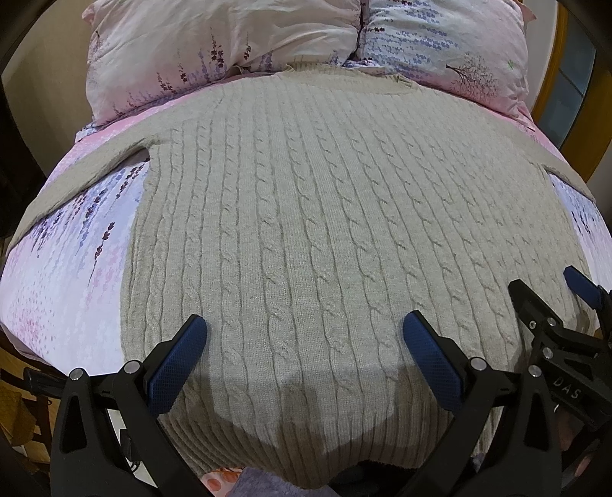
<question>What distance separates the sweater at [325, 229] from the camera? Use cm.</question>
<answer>Around 14.0 centimetres.</answer>
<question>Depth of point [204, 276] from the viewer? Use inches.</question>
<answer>Around 4.9 inches.</answer>
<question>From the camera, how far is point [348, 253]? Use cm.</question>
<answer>Around 13.1 centimetres.</answer>
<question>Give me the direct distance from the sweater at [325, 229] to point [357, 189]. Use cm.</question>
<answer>Around 4.2 centimetres.</answer>
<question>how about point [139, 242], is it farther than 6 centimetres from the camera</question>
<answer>Yes.</answer>
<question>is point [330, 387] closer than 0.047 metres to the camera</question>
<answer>No.</answer>
